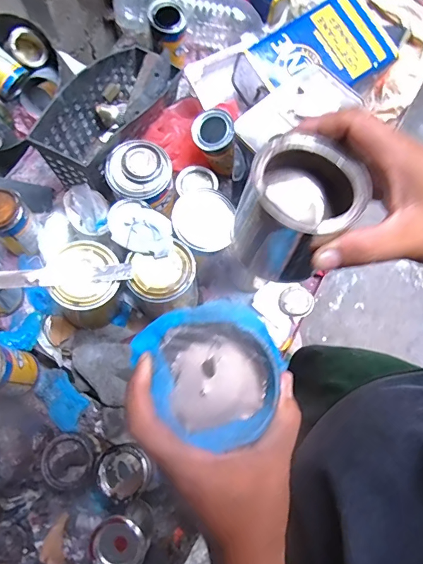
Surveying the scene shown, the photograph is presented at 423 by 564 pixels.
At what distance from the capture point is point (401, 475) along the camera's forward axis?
281mm

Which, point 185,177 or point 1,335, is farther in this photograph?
point 185,177

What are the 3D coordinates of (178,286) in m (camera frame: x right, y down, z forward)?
(-0.048, 0.006, 0.599)

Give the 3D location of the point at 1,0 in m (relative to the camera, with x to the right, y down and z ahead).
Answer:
(-0.508, -0.681, 0.992)

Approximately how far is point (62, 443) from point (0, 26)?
81.1cm

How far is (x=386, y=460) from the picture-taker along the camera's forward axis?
0.297m

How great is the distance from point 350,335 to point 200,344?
123.3cm

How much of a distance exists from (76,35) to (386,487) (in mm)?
1510

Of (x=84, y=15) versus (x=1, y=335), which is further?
(x=84, y=15)

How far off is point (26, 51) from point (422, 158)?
0.921 m

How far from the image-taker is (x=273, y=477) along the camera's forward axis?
0.256 m

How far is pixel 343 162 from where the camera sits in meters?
0.262

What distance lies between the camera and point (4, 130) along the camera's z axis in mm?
835

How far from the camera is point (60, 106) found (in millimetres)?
658

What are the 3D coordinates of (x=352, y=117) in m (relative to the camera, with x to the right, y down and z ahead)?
(0.086, -0.100, 0.250)

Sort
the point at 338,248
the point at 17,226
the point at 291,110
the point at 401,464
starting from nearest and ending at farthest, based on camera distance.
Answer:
1. the point at 338,248
2. the point at 401,464
3. the point at 291,110
4. the point at 17,226

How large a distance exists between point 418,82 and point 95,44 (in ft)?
3.597

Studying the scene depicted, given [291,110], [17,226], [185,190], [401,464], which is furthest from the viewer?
[185,190]

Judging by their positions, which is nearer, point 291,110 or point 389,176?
point 389,176

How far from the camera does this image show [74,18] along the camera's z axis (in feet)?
4.218

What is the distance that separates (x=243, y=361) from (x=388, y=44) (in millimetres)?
718

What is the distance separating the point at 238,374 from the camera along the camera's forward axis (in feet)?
0.858

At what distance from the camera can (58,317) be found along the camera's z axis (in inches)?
26.86
